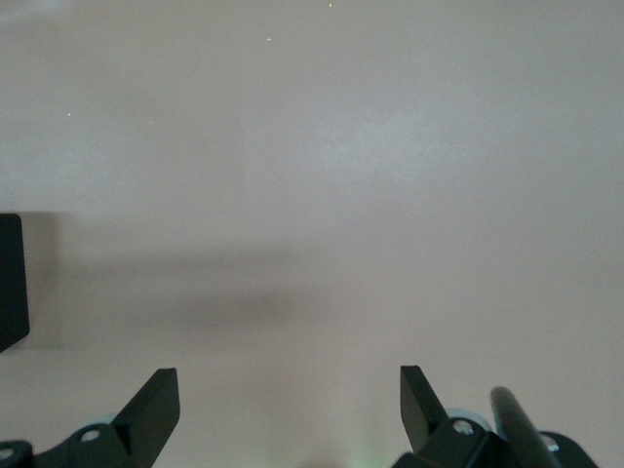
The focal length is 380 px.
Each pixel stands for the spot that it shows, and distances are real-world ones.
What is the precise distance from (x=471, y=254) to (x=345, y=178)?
10.13 inches

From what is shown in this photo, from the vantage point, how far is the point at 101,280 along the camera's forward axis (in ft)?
2.211

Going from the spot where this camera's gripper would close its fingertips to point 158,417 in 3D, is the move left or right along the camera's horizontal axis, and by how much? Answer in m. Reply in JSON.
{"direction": "left", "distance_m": 0.044}

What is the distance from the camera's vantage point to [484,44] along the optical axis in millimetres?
614

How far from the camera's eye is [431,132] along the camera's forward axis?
0.633m

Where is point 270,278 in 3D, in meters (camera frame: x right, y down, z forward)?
(-0.078, 0.076, 0.668)

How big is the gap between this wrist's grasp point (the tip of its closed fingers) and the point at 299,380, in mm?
568

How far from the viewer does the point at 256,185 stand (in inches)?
25.52

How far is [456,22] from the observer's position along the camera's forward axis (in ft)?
2.002

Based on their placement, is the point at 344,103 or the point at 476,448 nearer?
the point at 476,448

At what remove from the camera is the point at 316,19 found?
2.011 feet

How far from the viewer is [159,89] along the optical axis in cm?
63.0

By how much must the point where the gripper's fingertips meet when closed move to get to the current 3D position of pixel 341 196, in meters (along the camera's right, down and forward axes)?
(0.057, -0.127, 0.484)

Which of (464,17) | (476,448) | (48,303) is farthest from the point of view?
(48,303)

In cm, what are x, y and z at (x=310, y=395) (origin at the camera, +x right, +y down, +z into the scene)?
(-0.7, 29.6, 69.5)

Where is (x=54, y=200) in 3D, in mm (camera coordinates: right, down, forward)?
(-457, -62, 656)

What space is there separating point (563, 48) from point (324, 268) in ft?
1.761

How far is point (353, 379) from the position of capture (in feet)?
2.264

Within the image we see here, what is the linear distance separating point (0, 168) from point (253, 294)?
49.2 cm

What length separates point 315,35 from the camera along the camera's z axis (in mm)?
616

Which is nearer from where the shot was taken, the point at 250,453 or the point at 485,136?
the point at 485,136

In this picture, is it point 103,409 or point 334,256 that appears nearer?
point 334,256

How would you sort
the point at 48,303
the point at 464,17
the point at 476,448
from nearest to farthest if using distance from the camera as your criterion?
the point at 476,448 → the point at 464,17 → the point at 48,303

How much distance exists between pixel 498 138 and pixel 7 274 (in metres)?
0.851

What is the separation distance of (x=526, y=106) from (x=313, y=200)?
39.0 centimetres

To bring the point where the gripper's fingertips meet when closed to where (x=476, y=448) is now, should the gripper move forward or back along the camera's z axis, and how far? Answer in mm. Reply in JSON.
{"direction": "back", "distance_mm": 68}

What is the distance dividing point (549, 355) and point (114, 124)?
87.0 cm
